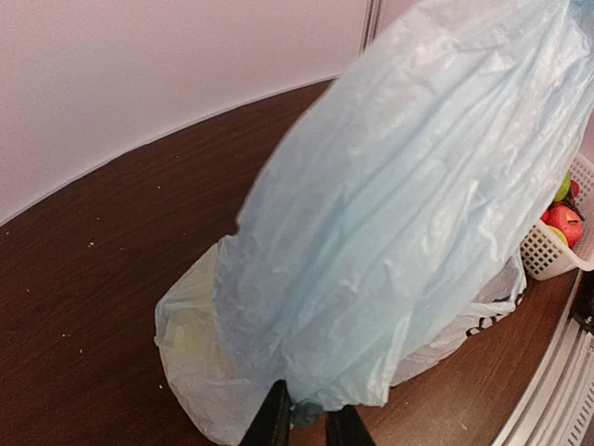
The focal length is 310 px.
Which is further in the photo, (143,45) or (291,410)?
(143,45)

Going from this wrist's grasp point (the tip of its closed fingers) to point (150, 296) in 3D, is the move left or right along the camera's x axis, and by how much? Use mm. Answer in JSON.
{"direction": "left", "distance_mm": 189}

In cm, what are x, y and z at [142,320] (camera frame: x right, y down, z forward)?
(-19.2, 10.3, 32.5)

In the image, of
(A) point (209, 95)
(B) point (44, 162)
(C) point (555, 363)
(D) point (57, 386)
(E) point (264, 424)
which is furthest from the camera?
(A) point (209, 95)

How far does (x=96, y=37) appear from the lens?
358 millimetres

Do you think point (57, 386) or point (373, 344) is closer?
point (373, 344)

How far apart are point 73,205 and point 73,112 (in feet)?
0.529

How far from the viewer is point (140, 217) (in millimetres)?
419

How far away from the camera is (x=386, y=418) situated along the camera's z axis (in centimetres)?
27.7

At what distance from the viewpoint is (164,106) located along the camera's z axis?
52.8cm

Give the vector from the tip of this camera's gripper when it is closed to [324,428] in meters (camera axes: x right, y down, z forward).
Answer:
(0.018, 0.143, 0.177)

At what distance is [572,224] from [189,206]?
59.6cm

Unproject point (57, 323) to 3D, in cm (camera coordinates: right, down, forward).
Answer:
(-32.0, 11.8, 30.4)

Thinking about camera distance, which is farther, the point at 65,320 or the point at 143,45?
the point at 143,45

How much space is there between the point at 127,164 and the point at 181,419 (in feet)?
1.413

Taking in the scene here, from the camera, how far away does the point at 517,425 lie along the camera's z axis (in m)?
0.261

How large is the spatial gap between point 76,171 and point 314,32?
0.593 meters

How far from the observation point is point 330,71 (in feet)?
2.452

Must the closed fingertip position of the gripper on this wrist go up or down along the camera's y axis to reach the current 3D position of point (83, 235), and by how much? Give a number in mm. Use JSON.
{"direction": "up", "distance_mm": 48}

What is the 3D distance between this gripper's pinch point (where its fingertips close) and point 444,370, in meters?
0.287

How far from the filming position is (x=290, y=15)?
1.850 feet

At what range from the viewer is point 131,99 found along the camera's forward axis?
1.550 feet

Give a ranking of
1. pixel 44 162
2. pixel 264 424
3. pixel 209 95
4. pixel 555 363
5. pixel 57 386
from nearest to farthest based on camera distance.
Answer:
1. pixel 264 424
2. pixel 57 386
3. pixel 555 363
4. pixel 44 162
5. pixel 209 95

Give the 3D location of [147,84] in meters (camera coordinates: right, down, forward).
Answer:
(-0.287, -0.269, 0.475)

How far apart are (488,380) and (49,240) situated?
2.124ft

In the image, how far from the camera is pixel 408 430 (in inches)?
10.54

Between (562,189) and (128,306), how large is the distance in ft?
2.133
